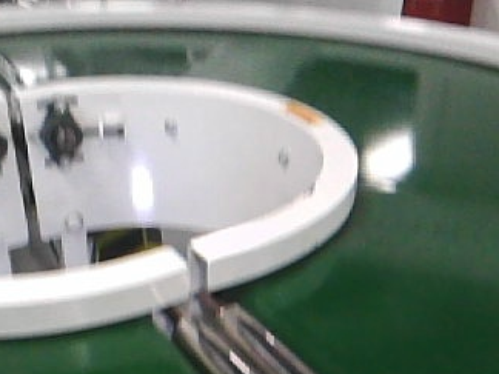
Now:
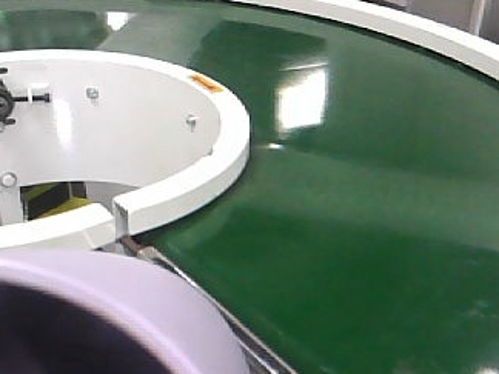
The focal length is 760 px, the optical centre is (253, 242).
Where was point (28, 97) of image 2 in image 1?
[99, 130]
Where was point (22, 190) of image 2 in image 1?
[90, 236]
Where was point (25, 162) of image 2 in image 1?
[94, 203]
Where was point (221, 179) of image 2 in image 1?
[322, 225]
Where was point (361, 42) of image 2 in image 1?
[475, 78]
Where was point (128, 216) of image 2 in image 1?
[207, 266]
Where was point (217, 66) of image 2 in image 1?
[314, 103]
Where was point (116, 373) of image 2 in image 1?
out of view
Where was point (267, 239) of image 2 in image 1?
[382, 301]
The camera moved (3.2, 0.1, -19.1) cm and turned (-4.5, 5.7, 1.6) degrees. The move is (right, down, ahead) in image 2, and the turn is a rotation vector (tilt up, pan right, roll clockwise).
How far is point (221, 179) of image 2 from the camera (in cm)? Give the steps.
Match in image 1: (322, 225)
Lens distortion: small
Without the rotation = (322, 225) rotated by (4.5, -5.7, -1.6) degrees = (245, 164)
Parallax in x = 245 - 221 = 24 px
Pixels from centre = 245 - 253 = -8 px
Depth = (focal length · move right - pixels from centre · move ahead) / parallax = (760 · 3.2 - (-8) · (-19.1)) / 24 = (2432 - 152.8) / 24 = 2279.2 / 24 = 95.0 cm
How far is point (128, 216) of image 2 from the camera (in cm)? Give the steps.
Match in image 1: (207, 266)
Lens distortion: small
Without the rotation = (207, 266) rotated by (4.5, -5.7, -1.6) degrees = (130, 209)
Parallax in y = 209 - 216 = -7 px, too small to triangulate
Estimated depth ≈ 84.4 cm
